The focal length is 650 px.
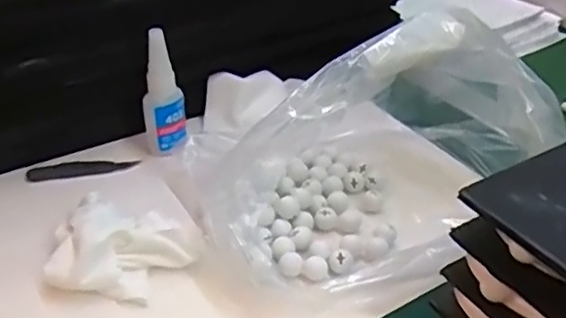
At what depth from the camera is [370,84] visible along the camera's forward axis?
445mm

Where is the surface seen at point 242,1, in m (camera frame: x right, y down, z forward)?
(-0.035, -0.136, 0.562)

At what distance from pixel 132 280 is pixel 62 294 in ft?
0.143

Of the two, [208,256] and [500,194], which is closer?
[500,194]

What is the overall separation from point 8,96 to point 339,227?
256mm

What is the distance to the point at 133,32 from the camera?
498 mm

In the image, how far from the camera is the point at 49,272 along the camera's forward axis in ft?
1.343

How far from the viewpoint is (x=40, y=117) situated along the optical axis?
1.656 ft

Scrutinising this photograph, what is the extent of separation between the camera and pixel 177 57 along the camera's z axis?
0.536 metres

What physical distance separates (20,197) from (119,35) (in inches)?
5.66

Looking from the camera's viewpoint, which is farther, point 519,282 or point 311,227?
point 311,227

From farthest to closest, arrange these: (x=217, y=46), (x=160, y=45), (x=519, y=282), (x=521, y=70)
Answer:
1. (x=217, y=46)
2. (x=160, y=45)
3. (x=521, y=70)
4. (x=519, y=282)

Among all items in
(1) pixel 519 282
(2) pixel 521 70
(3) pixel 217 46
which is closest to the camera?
(1) pixel 519 282

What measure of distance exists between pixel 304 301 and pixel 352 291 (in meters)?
0.030

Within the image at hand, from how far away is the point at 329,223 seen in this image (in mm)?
471

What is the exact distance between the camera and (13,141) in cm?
51.9

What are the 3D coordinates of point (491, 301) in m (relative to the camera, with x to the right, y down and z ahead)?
(0.110, 0.075, 0.336)

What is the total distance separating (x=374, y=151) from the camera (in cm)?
54.8

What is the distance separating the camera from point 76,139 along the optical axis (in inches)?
21.40

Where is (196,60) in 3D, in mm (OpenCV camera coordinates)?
(-74, -84, 556)

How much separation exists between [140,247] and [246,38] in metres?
0.236

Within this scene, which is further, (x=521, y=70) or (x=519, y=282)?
(x=521, y=70)

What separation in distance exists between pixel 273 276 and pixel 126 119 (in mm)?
211
